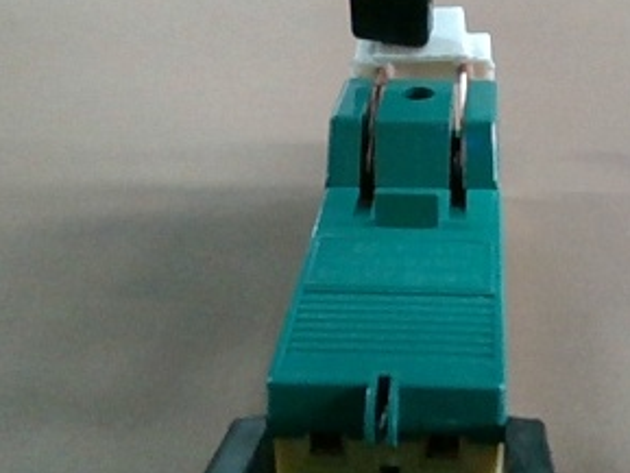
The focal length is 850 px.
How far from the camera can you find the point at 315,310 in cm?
16.6

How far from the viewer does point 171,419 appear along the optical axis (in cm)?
19.2

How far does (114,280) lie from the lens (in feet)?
0.793

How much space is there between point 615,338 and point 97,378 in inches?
4.80

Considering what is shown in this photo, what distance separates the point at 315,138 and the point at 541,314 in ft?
0.420

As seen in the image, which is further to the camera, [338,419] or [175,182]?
[175,182]

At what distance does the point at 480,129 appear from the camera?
19.6 cm

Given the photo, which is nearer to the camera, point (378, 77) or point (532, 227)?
point (378, 77)

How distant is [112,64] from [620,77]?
8.73 inches

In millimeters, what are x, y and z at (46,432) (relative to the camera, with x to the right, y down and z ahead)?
(-56, 41, 193)

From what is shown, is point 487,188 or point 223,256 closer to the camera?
point 487,188

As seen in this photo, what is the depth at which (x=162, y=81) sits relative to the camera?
14.53 inches

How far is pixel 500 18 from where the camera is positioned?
408 mm

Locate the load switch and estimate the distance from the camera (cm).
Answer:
[397,288], 16.9 cm

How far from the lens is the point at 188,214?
0.882 ft

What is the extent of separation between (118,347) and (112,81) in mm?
187

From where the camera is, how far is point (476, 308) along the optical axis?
0.529 ft

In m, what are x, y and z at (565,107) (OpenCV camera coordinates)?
(0.096, -0.049, 0.312)
